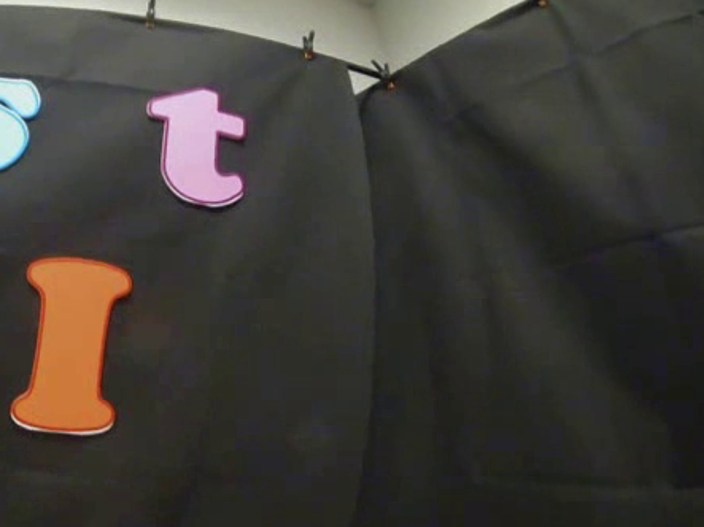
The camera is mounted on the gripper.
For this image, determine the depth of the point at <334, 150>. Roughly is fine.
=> 40 inches from the camera.
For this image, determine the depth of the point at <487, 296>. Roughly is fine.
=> 32 inches from the camera.
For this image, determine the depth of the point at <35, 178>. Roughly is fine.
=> 26 inches from the camera.
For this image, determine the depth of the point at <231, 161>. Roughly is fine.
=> 34 inches from the camera.
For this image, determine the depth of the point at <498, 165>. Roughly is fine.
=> 34 inches from the camera.
